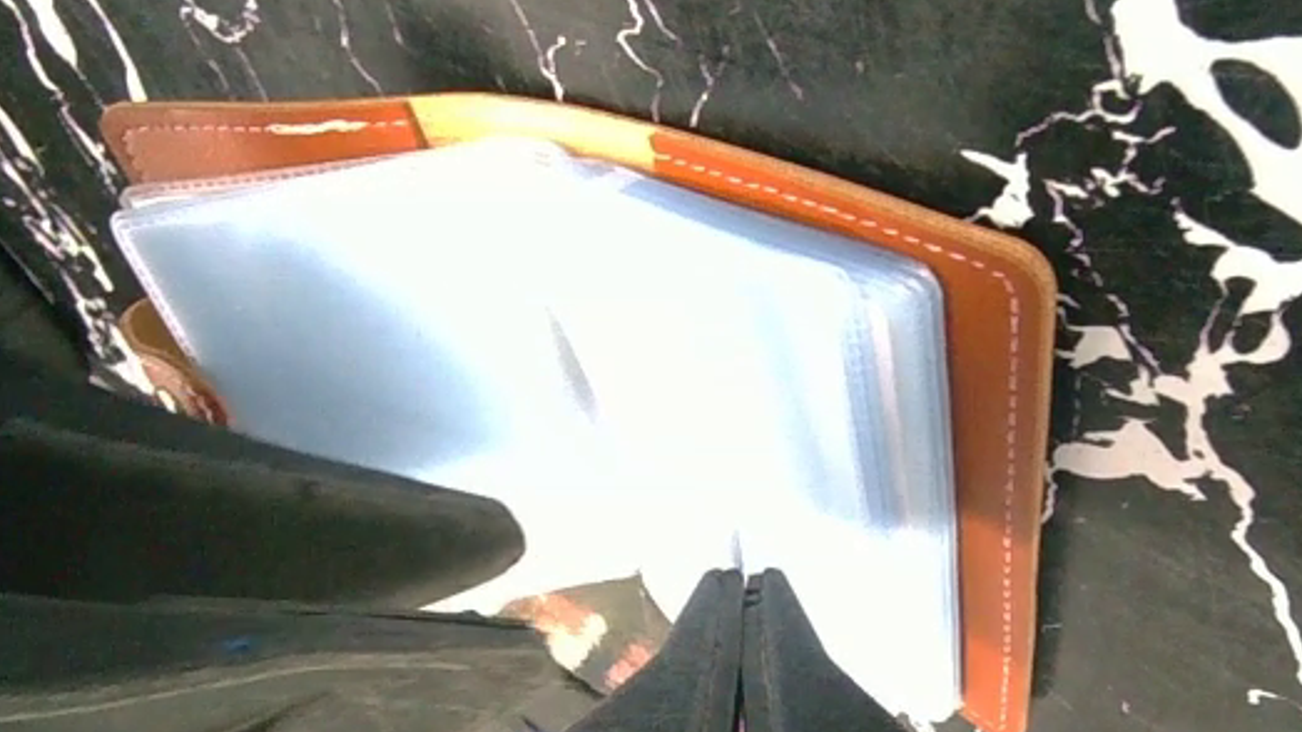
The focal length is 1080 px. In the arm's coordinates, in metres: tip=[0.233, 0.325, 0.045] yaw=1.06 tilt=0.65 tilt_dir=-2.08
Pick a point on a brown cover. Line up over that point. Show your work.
Brown cover: pixel (984, 285)
Spot straight below the gripper: (810, 508)
Offset right in the image ≈ 0.016 m
Offset up in the image ≈ 0.047 m
Image right, in the arm's axes = (cos(yaw), sin(yaw)) = (cos(1.06), sin(1.06)) = (0.489, 0.872)
Image up, in the arm's axes = (-sin(yaw), cos(yaw)) = (-0.872, 0.489)
Move = offset right * image right + offset up * image up = 0.016 * (0.489, 0.872) + 0.047 * (-0.872, 0.489) = (-0.033, 0.037) m
New position = tip + move = (0.233, 0.325) + (-0.033, 0.037) = (0.200, 0.362) m
Length of the move = sqrt((-0.033)^2 + 0.037^2) = 0.050 m
Lined up already (within 0.02 m)? 0.050 >= 0.02, so no
